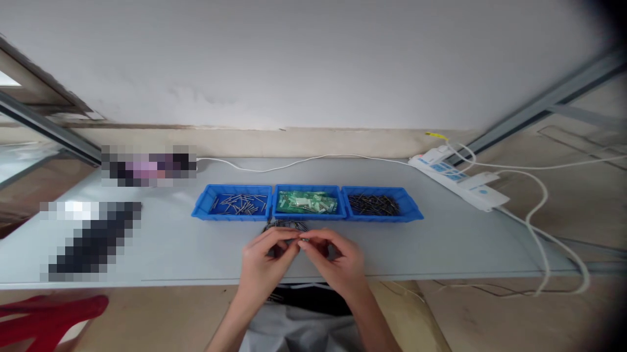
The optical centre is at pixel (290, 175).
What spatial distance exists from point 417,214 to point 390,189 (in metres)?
0.08

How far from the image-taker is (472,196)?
38.6cm

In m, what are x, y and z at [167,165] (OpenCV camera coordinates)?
(-0.317, -0.034, 0.396)

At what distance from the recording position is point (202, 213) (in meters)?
0.32

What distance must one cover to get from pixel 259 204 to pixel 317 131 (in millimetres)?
291

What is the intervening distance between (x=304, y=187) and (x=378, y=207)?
0.604 ft

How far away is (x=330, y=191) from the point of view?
1.196 ft

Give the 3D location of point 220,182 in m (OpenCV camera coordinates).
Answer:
(-0.210, 0.026, 0.459)

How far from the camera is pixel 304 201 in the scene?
0.33m

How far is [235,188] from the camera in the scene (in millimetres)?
363

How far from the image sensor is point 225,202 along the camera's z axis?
0.36 m

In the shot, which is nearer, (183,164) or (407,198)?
(407,198)

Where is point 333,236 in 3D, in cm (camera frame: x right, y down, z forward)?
(6.4, 11.9, 22.5)

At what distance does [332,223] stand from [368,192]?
0.436ft

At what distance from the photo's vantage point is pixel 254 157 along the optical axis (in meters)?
0.50

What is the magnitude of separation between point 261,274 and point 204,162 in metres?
0.38

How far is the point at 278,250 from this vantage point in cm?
27.2

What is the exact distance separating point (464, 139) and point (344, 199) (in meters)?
0.43

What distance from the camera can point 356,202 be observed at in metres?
0.37
